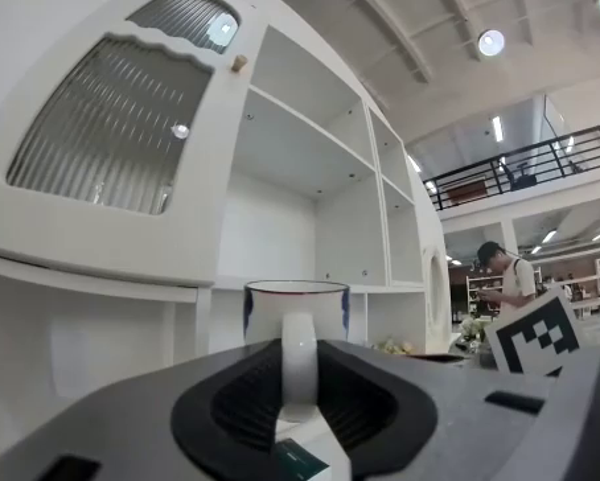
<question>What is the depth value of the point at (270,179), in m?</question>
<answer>0.560m</answer>
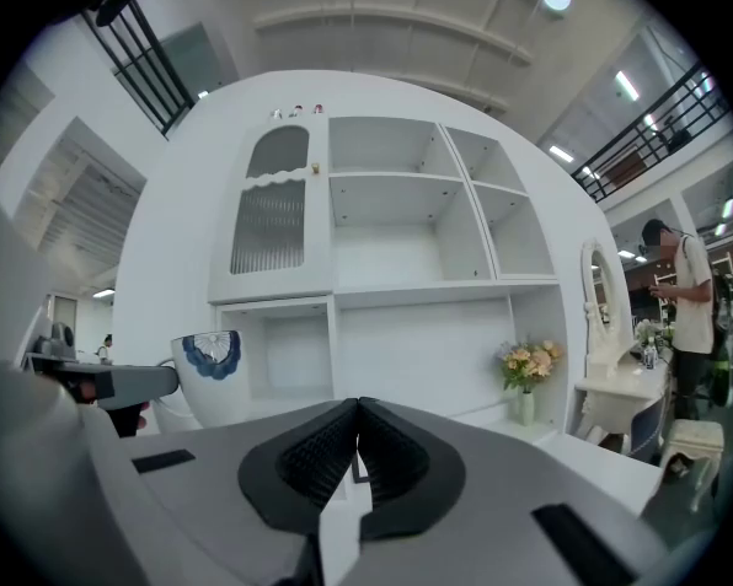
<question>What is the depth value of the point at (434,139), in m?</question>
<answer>0.577m</answer>
